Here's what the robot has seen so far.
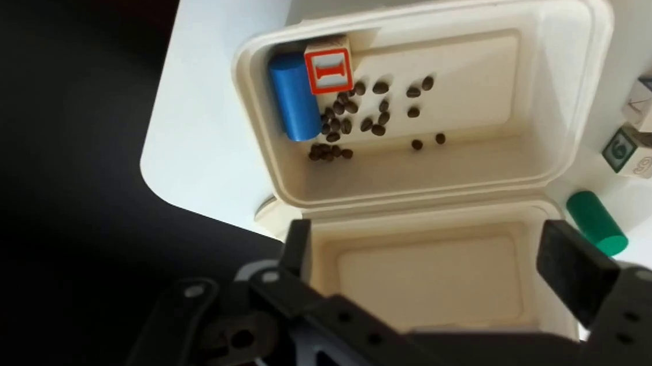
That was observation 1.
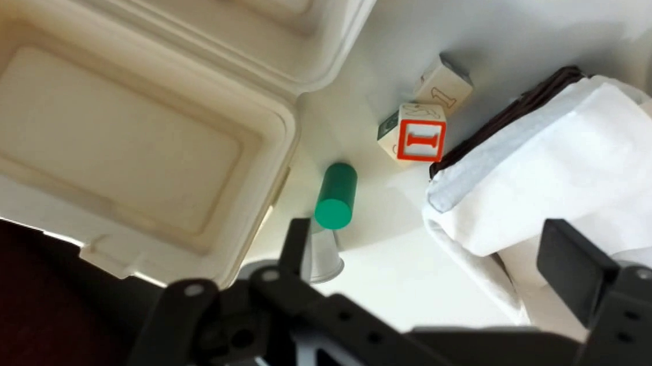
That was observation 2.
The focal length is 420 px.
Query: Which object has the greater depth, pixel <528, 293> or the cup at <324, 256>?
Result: The cup at <324, 256>
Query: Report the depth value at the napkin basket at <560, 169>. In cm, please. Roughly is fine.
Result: Approximately 23 cm
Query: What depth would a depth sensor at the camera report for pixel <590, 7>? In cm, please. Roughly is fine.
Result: Approximately 28 cm
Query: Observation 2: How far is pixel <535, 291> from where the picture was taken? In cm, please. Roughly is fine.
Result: Approximately 29 cm
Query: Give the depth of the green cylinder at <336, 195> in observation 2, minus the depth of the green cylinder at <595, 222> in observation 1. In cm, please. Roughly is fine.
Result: -5 cm
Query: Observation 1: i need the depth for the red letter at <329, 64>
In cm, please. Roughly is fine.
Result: Approximately 29 cm
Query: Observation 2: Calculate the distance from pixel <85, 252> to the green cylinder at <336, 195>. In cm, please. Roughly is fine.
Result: Approximately 16 cm
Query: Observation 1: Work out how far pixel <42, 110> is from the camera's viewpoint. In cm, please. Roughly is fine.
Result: Approximately 65 cm
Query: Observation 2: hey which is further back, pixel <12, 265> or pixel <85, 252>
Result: Pixel <12, 265>
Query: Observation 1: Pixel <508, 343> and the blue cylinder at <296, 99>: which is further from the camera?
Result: The blue cylinder at <296, 99>
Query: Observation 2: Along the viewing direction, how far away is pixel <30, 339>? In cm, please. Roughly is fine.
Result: Approximately 67 cm
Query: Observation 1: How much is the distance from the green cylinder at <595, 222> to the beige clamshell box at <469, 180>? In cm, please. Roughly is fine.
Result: Approximately 13 cm
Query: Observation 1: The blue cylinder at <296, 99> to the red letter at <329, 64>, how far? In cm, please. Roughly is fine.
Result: Approximately 4 cm
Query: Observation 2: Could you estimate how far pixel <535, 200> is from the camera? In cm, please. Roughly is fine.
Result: Approximately 24 cm
